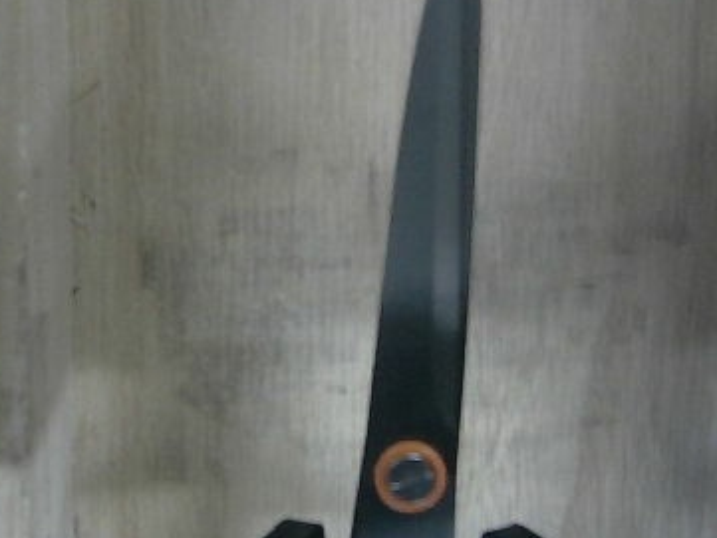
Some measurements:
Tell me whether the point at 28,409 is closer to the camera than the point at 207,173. yes
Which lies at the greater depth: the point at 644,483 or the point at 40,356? point at 644,483
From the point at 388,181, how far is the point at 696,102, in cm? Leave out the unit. 6.9
